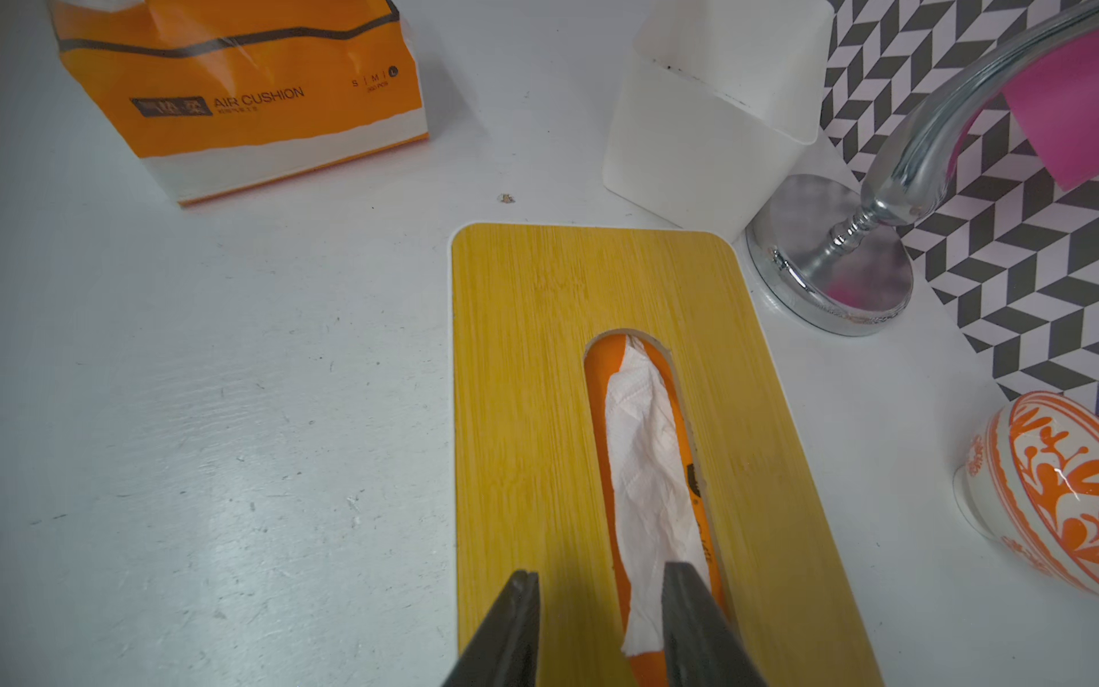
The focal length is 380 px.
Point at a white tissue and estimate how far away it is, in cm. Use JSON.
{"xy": [658, 535], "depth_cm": 12.6}
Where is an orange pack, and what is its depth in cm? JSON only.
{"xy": [242, 91], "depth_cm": 20.3}
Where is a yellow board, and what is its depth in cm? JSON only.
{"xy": [547, 284], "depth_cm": 15.9}
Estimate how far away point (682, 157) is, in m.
0.266
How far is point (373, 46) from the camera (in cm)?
22.2
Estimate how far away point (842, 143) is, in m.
0.419
